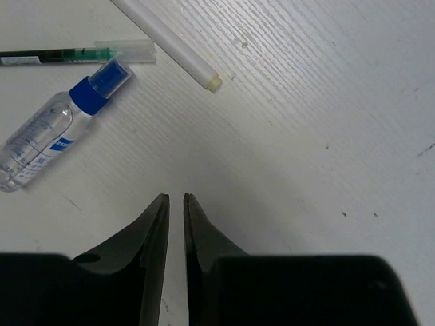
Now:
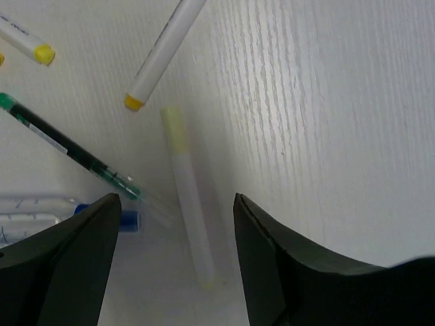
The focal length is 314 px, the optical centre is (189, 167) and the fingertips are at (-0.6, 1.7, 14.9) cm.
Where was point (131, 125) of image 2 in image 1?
[69, 1]
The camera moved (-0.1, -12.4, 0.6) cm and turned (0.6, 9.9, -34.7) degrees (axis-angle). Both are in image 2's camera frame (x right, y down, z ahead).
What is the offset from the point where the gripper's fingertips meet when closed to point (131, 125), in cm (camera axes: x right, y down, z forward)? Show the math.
In image 1: (69, 1)
Lens distortion: small
Without the rotation = (69, 1) rotated by (-0.6, -9.9, 34.7) degrees = (132, -60)
Parallax in y = -60 - 125 = -185 px
Pixels from centre = -60 - 167 = -227 px
Depth = (focal length * move down - pixels from centre * move ahead) / parallax = (314 * (-12.4) - (-227) * 0.6) / (-185) = (-3893.6 - (-136.2)) / (-185) = -3757.4 / (-185) = 20.3 cm
Right of the camera = (x - centre x) * depth / focal length = (131 - 189) * 20.3 / 314 = -3.7 cm
Down from the camera = (y - centre y) * depth / focal length = (125 - 167) * 20.3 / 314 = -2.7 cm
Offset = (right, down, depth) - fingertips = (-3.7, -2.7, 20.3) - (-0.6, 1.7, 14.9) = (-3.1, -4.4, 5.4) cm
Between the fingers? no
